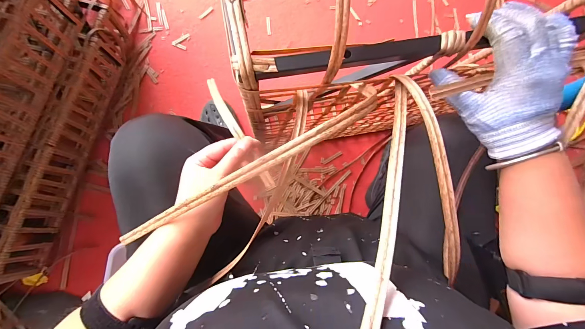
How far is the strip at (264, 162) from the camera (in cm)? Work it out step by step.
Opposite edges: (120, 243), (377, 102)
Actual size ≈ 28.2 cm
Size in pixels = √((377 - 120)² + (243 - 102)²) = 293 px
Focal length ≈ 270 px
Distance from the camera = focal length · actual size / size in pixels = 270 · 28.2 / 293 = 26.0 cm
